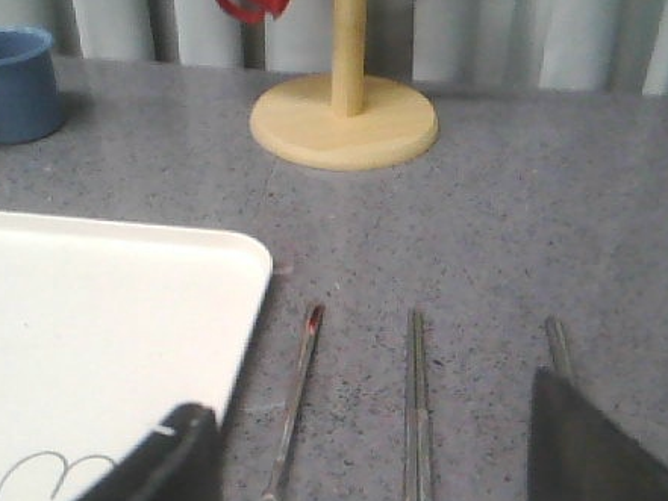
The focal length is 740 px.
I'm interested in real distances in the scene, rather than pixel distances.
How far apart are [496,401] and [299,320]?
4.50 inches

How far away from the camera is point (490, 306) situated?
41.8 centimetres

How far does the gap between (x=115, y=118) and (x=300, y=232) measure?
0.213 meters

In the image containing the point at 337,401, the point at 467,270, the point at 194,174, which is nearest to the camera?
the point at 337,401

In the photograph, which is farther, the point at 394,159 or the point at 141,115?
the point at 141,115

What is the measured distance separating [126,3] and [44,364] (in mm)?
404

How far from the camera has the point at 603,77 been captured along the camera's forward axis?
650mm

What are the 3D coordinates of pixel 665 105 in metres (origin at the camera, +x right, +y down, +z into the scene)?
(0.283, -0.124, 0.628)

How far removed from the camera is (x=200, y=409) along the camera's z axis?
11.0cm

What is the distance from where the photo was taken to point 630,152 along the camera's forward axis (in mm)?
561

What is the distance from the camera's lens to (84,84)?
643mm

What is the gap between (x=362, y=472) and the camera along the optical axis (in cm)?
32.9

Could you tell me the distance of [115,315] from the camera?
16.05 inches

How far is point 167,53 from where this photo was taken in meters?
0.705

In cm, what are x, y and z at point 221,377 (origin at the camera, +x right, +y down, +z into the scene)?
(-5.5, 6.3, 37.1)

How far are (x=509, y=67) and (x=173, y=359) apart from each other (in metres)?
0.426

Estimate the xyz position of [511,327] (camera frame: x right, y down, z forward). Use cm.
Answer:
(9.7, 4.2, 40.4)

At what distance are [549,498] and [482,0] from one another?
0.601 m

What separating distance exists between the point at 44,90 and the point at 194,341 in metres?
0.271

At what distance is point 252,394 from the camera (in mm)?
366

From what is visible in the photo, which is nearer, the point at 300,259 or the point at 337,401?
the point at 337,401

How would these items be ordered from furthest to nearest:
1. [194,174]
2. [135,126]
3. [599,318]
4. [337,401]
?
1. [135,126]
2. [194,174]
3. [599,318]
4. [337,401]

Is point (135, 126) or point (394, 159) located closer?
point (394, 159)
